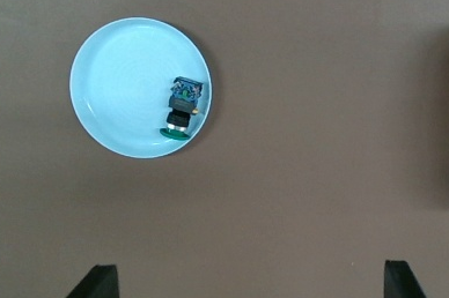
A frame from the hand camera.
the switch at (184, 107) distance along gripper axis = 0.41 m
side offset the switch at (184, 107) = left by 0.12 m
